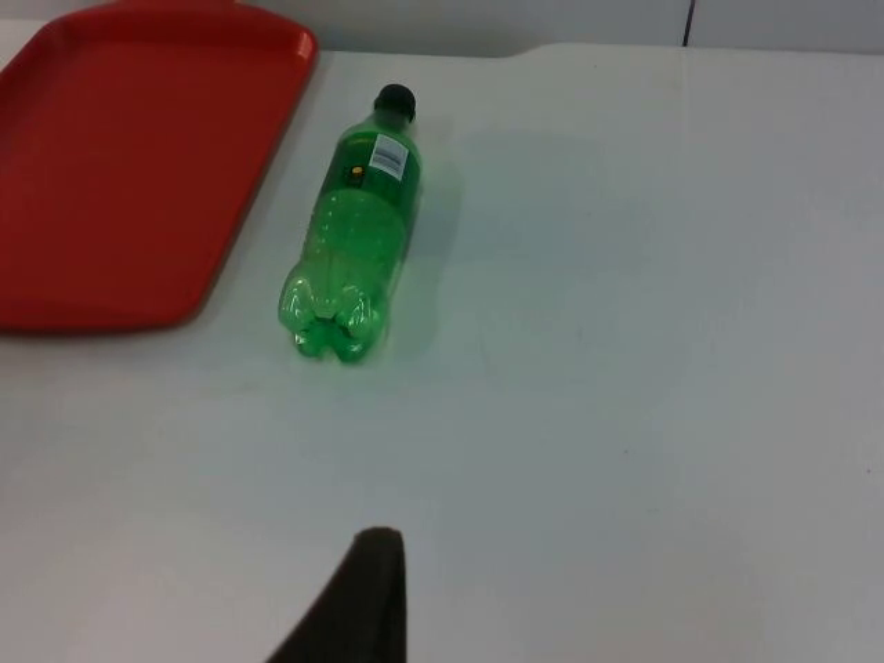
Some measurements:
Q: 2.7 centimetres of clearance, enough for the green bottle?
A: no
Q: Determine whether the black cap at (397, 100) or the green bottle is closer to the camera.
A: green bottle
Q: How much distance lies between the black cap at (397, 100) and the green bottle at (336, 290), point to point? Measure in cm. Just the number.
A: 20.8
